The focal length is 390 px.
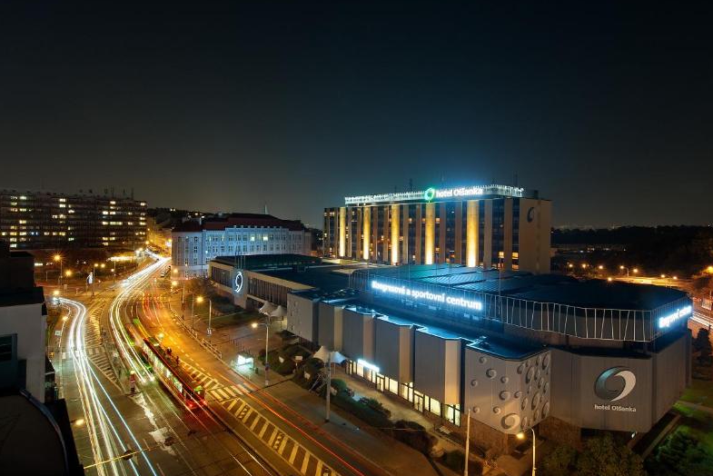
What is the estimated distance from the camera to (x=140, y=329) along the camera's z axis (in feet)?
204

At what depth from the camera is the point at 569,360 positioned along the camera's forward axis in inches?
1259

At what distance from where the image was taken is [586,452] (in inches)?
1044

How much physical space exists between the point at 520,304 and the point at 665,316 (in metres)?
11.4

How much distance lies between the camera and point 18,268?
40774 mm

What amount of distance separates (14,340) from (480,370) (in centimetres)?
3133

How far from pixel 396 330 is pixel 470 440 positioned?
10.5 m

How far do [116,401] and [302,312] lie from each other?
2114 cm

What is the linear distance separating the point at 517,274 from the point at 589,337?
19989 mm

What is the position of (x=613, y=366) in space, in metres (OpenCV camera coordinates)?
(19.64, 9.87, 31.12)

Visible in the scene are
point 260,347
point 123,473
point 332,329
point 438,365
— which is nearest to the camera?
point 123,473

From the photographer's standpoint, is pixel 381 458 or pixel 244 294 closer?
pixel 381 458

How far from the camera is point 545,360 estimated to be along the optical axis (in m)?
32.2

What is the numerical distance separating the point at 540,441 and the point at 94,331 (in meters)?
62.6

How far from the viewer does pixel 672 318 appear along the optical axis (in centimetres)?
3490

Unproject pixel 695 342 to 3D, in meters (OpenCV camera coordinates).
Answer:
(43.66, 13.59, 52.69)

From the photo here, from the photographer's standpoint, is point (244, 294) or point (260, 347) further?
point (244, 294)

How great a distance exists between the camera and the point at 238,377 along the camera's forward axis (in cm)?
4447

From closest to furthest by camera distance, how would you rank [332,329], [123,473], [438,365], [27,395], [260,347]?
[27,395]
[123,473]
[438,365]
[332,329]
[260,347]

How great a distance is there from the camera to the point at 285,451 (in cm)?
3025

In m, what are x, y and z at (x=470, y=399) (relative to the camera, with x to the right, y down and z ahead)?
(8.90, 12.73, 31.73)

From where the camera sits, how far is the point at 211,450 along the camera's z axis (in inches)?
1187

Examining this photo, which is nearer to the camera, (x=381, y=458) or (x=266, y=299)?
(x=381, y=458)
